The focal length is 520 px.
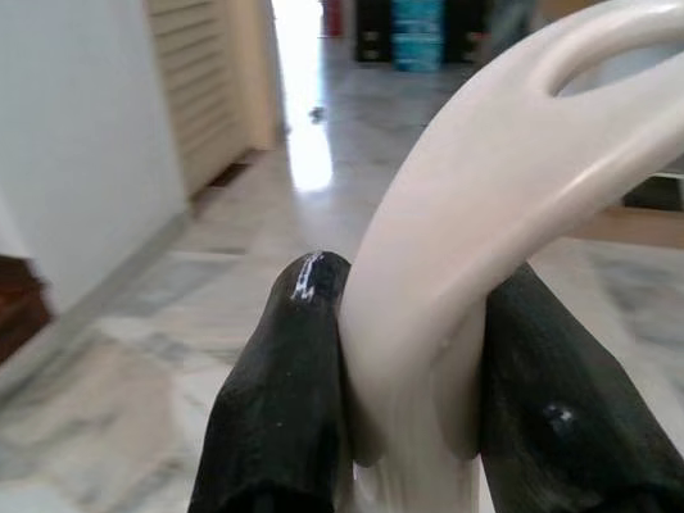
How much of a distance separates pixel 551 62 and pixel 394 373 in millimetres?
42

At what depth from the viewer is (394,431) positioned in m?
0.07

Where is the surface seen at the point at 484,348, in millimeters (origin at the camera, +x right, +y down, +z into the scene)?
(18, 12, 65)

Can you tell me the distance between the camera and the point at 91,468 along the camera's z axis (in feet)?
3.01

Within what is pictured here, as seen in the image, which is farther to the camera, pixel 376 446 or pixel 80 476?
pixel 80 476

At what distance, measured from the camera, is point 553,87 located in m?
0.06

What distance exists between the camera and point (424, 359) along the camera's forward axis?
2.35 inches

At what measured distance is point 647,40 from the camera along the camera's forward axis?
2.43 inches

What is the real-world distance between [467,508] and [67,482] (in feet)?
3.34

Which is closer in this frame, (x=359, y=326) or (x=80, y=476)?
(x=359, y=326)

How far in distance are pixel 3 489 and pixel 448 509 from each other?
1.07 meters

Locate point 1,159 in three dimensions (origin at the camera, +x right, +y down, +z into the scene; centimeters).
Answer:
(-62.6, -17.8, 96.7)

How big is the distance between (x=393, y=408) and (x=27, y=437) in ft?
3.72

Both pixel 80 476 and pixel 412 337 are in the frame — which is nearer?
pixel 412 337

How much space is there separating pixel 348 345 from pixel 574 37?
0.05m

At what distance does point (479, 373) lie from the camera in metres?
0.07

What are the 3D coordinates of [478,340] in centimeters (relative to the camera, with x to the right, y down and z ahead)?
(1.6, 1.0, 6.2)

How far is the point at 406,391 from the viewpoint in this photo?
2.45 inches

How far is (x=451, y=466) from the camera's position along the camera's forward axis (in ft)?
0.24

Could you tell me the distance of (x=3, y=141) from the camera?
0.96 m
